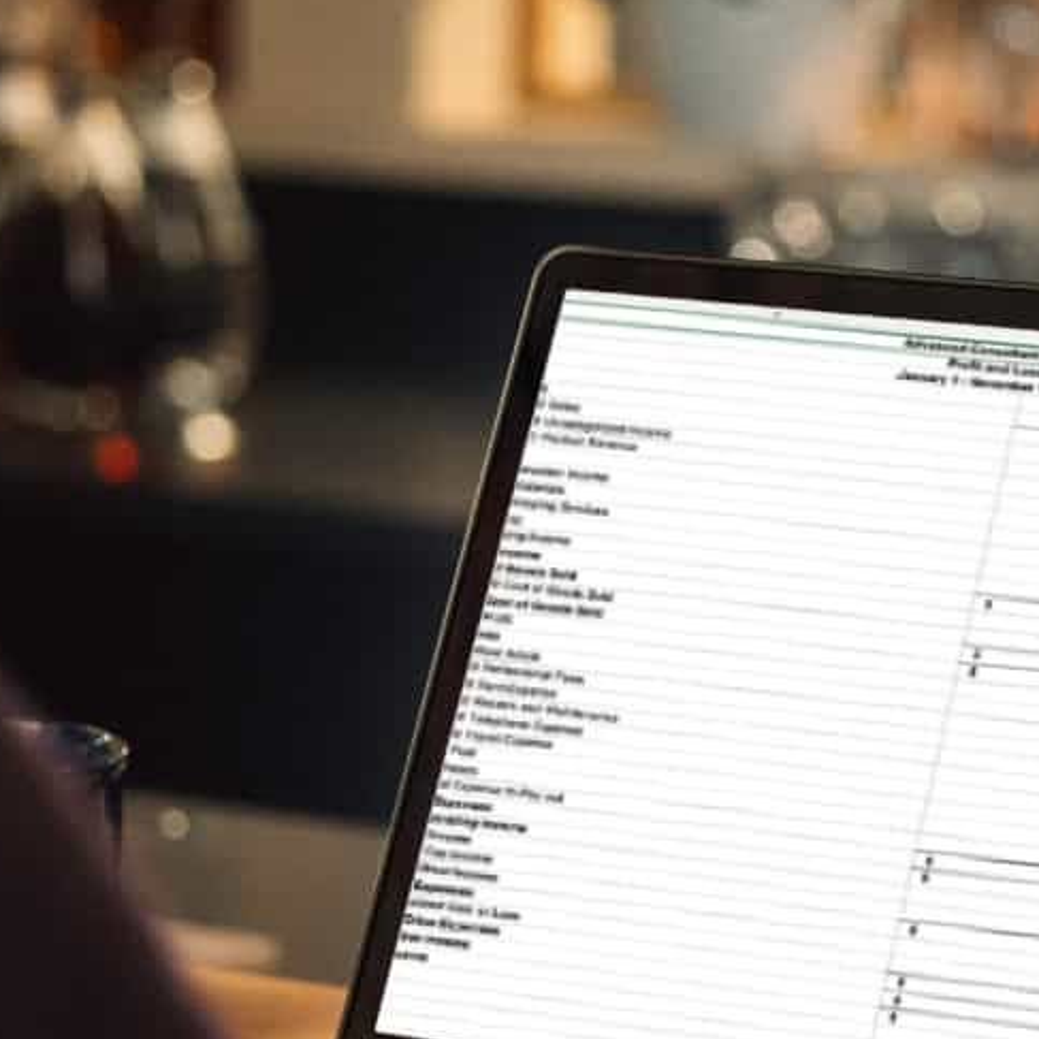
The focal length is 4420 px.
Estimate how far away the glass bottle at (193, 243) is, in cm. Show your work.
Edges: (184, 59), (213, 420)
Actual size: about 23.3 cm
Size in the image = sqrt((213 - 184)^2 + (420 - 59)^2) = 362 px
Depth = focal length * actual size / size in the image = 4420 * 23.3 / 362 = 284.5 cm
